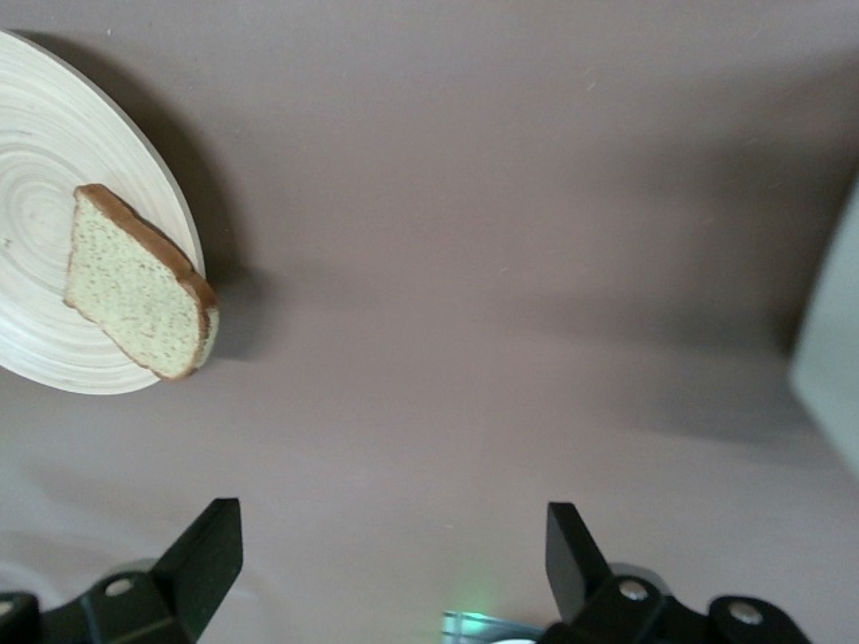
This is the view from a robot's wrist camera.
[request] lateral offset of the bread from the end effector's fingertips. Report lengths in centimetres. Round it.
[reply] left 22
[request] Measure how far the plate at x=67, y=137 sits above or below the gripper's centerline in the wrist view. Report lengths in centimetres. Round it.
[reply] up 17
[request] What forward advance puts the fingertips level with the plate at x=67, y=137? Report lengths in centimetres. Round it. Leave out the unit.
[reply] 24
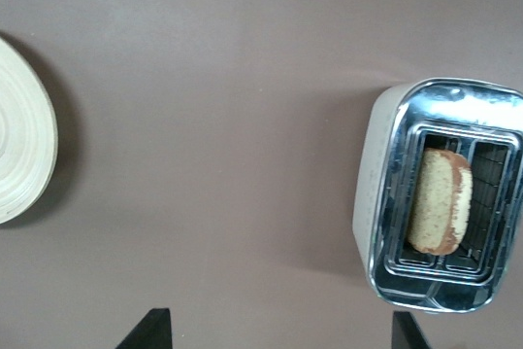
[request] lateral offset of the toaster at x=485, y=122 from the end effector's fingertips. Report lengths in centimetres. Round it.
[reply] right 19
[request] Measure how far the toaster sits above or below the gripper's centerline in the wrist view. Report lengths in centimetres. Round it.
[reply] up 9
[request] What forward advance puts the fingertips level with the bread? Report lengths in centimetres. Round it. Leave out the unit.
[reply] 20
